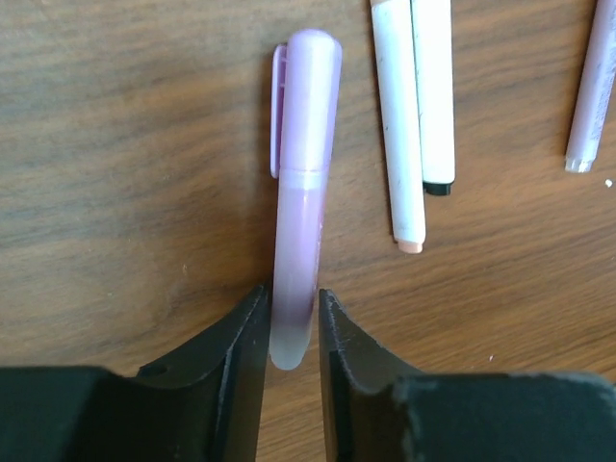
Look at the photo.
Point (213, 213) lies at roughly 0.13 m from the camera.
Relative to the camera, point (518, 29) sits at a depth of 0.14 m.
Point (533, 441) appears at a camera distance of 0.03 m.
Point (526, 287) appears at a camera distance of 0.20 m.
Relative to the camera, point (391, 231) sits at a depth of 0.16 m.
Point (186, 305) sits 0.14 m from the camera.
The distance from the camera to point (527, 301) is 0.20 m.
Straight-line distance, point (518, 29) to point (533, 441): 0.16 m.
